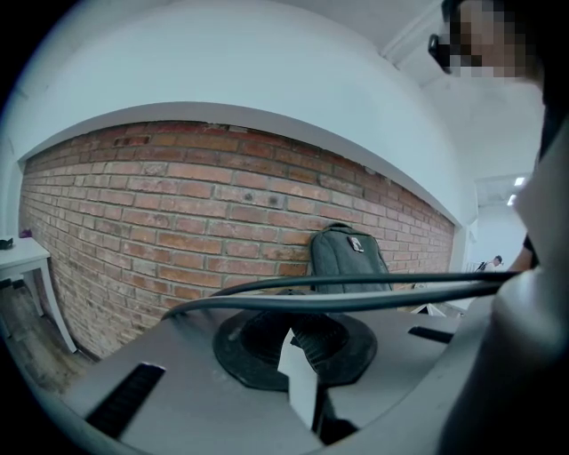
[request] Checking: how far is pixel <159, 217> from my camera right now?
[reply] Approximately 0.353 m.
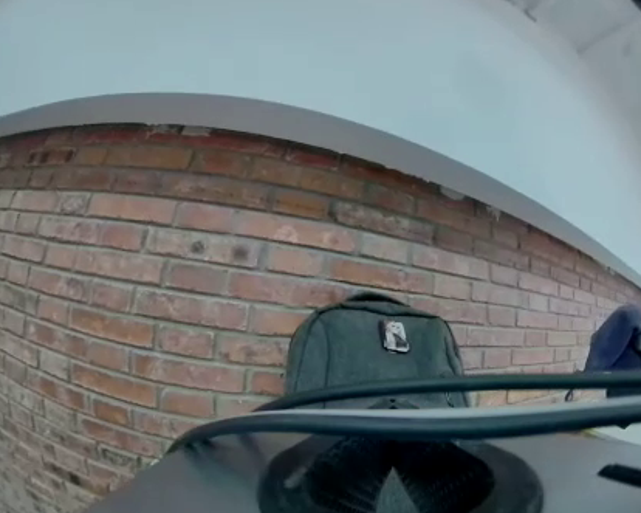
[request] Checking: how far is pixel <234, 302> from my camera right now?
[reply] Approximately 0.440 m.
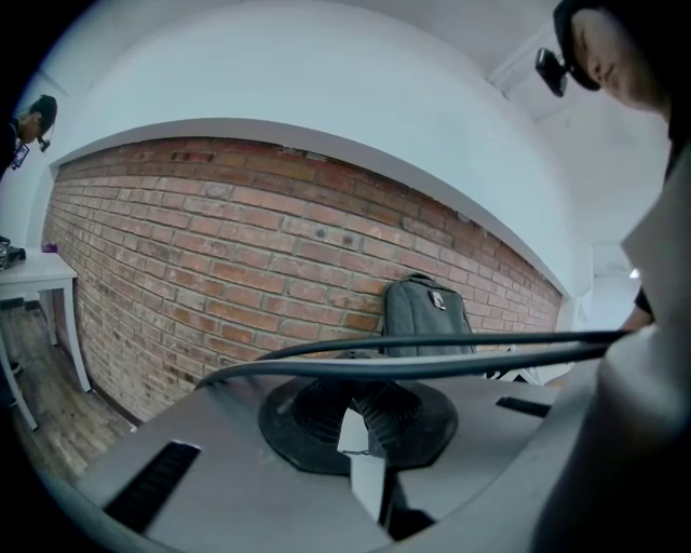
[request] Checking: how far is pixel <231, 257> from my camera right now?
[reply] Approximately 0.420 m.
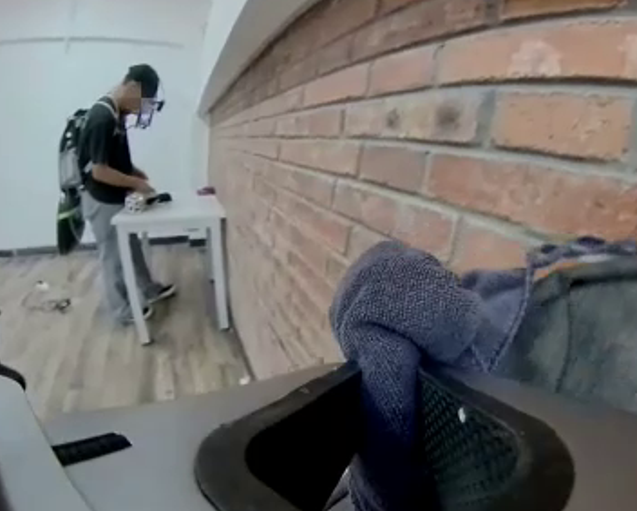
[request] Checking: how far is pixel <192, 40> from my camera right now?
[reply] Approximately 2.370 m.
